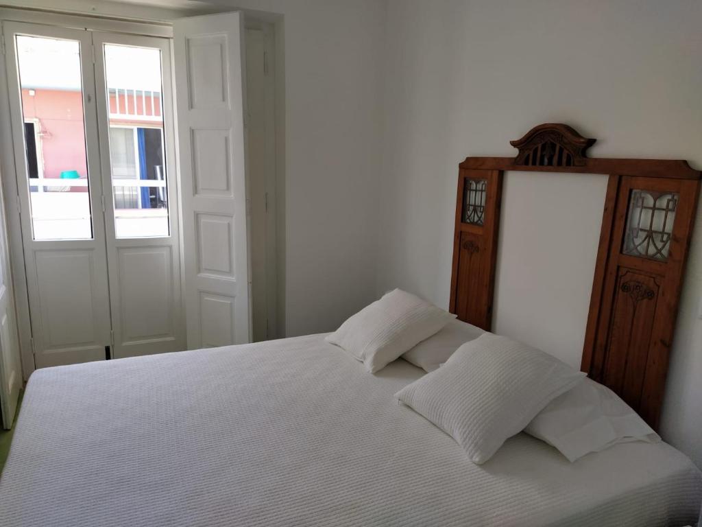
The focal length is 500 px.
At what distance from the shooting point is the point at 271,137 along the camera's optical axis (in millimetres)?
3273

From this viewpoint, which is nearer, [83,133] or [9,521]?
[9,521]

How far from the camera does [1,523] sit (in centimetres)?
127

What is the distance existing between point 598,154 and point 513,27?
0.76 m

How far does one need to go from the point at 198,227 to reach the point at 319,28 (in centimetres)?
143

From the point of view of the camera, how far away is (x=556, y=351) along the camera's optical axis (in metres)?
2.12

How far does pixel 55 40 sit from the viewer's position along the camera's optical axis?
9.60ft

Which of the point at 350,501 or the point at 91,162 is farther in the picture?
the point at 91,162

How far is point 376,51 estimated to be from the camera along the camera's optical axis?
127 inches

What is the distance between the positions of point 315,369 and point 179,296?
1.62 metres

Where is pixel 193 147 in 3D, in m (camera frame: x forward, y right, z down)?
(3.05, -0.96, -0.70)

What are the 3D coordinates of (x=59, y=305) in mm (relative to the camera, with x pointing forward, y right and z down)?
(3176, -1843, 263)

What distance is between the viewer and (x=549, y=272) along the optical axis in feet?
6.97

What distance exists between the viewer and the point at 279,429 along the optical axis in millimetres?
1716

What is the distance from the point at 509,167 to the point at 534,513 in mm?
1432

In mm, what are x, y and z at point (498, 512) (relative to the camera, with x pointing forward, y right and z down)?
(1366, 401, 679)

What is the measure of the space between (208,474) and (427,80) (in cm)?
231

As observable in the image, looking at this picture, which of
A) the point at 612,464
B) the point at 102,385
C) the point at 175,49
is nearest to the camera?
the point at 612,464

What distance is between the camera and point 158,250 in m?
3.32

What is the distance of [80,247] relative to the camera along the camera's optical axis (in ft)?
10.3

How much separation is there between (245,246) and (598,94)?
2.04 metres

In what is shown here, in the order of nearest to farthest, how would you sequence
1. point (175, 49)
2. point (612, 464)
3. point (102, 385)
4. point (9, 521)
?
point (9, 521) < point (612, 464) < point (102, 385) < point (175, 49)

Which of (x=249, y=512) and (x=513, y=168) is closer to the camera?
(x=249, y=512)
